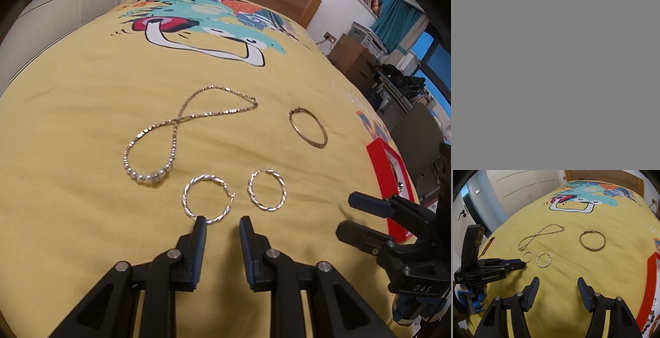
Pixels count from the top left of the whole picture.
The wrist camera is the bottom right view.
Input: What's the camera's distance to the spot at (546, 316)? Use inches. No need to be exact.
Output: Maybe 5 in.
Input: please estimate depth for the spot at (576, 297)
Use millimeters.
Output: Looks like 128 mm.
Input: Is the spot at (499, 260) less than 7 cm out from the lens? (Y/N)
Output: N
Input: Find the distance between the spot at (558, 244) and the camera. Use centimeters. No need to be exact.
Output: Maybe 20 cm.
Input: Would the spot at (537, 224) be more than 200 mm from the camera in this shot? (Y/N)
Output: Y
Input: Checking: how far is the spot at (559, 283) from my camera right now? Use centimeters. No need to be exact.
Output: It's 15 cm away.
